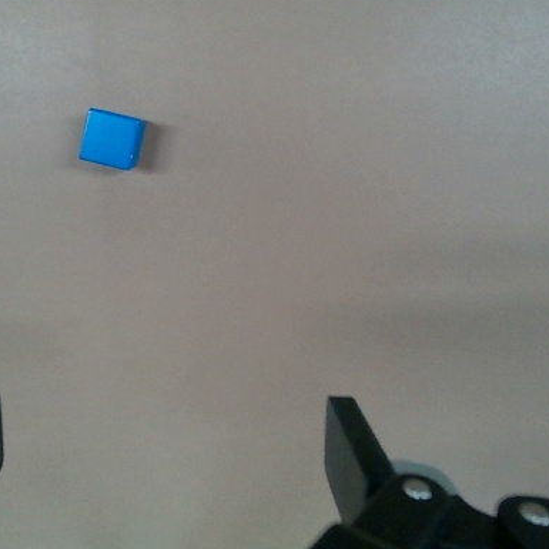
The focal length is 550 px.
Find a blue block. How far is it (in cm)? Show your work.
Position in the image: (111, 139)
Edge pixels: (84, 132), (139, 146)
Span in pixels = √((139 - 84)² + (146 - 132)²) = 57 px
Physical span ≈ 5.4 cm
Depth = focal length × physical span / span in pixels = 550 × 5.4 / 57 = 52.1 cm
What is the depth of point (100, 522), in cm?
63.0
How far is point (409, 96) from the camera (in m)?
0.54
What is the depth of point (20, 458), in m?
0.62
